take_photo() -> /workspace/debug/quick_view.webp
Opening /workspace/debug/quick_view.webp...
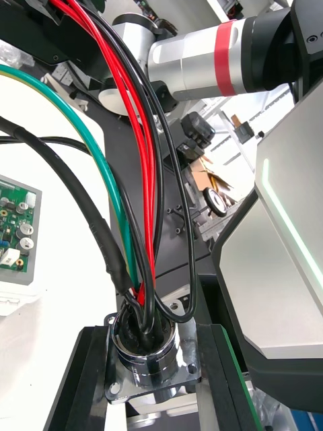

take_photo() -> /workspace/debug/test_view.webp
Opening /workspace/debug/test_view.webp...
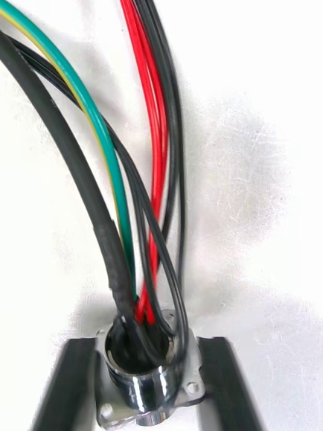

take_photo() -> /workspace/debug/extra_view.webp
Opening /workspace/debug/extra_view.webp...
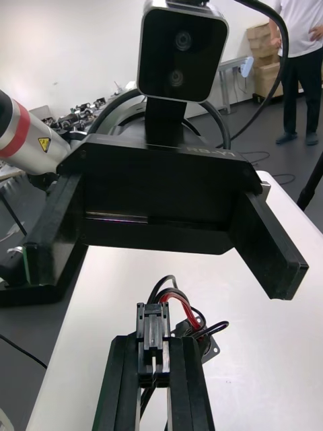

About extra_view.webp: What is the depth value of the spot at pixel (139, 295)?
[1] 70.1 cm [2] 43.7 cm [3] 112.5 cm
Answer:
[1] 70.1 cm
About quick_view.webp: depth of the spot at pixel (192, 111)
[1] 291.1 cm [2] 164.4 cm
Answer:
[1] 291.1 cm
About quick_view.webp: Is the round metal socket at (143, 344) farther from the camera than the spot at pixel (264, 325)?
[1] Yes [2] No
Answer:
[2] No
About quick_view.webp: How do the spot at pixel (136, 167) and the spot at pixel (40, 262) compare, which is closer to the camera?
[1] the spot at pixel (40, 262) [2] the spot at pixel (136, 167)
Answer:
[1] the spot at pixel (40, 262)
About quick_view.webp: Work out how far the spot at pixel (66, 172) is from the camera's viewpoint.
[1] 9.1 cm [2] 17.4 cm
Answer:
[1] 9.1 cm
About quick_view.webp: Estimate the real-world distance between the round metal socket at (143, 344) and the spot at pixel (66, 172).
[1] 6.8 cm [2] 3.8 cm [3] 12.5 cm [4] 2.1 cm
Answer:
[1] 6.8 cm
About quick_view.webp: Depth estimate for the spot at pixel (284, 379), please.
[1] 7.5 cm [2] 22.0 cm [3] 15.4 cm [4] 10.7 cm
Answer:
[2] 22.0 cm
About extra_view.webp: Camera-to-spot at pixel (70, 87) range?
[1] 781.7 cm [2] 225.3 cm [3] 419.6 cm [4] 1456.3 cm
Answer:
[3] 419.6 cm
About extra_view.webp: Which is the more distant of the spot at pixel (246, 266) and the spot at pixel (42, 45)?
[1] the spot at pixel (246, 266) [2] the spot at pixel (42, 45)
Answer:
[2] the spot at pixel (42, 45)
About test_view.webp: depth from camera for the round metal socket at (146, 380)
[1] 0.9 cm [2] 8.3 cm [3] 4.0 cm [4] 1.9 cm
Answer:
[2] 8.3 cm
